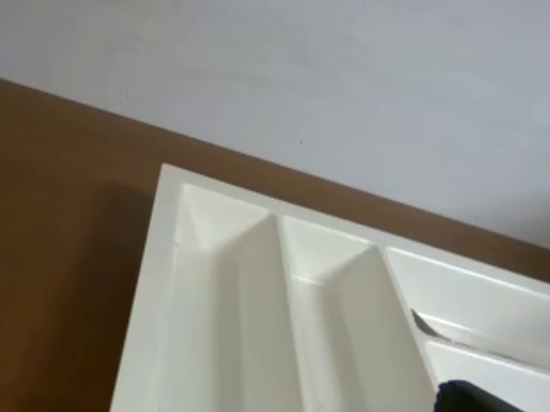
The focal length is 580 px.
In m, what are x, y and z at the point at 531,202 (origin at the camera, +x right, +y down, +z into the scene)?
(0.280, -0.004, 0.712)

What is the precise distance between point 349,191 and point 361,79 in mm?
123

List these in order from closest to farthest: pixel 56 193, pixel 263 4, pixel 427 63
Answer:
pixel 56 193
pixel 263 4
pixel 427 63

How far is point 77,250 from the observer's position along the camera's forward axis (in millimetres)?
385

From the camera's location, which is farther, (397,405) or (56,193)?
(56,193)

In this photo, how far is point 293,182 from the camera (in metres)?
0.627

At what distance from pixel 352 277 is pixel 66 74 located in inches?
14.19

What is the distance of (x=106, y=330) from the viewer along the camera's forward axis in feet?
1.094

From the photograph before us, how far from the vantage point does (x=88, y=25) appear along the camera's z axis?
0.565 m

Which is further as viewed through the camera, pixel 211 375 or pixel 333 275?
pixel 333 275

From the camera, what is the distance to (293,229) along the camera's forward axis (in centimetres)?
44.4

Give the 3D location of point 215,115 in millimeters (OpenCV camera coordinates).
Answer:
(-66, -98, 624)

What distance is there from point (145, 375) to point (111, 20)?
42.3 centimetres

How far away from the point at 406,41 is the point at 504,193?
0.705 ft

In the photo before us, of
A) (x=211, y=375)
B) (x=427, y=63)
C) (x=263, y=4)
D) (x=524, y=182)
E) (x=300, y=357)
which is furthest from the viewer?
(x=524, y=182)

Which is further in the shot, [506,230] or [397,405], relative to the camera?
[506,230]

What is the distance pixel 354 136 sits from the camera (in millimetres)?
652

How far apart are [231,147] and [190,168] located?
9.3 centimetres

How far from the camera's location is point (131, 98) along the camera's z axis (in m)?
0.606

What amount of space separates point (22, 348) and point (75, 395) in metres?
0.041

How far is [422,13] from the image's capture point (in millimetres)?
596

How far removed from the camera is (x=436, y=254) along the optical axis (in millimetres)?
483

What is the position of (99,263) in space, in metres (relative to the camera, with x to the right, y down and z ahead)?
(-0.120, 0.039, 0.383)
